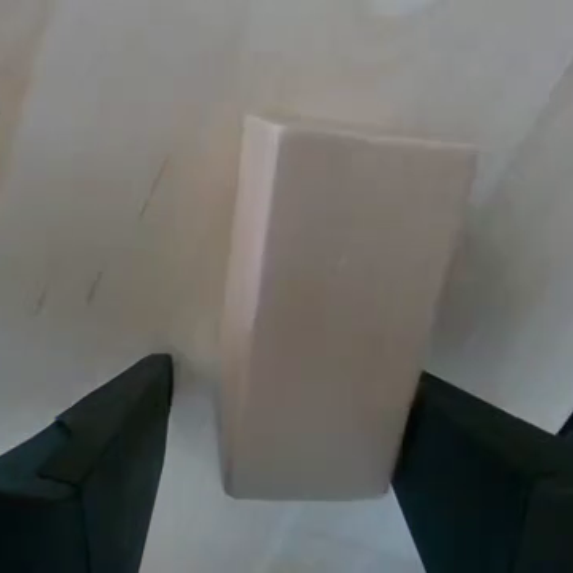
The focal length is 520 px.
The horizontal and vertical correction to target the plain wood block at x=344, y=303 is 0.3 inches right and 1.1 inches up.
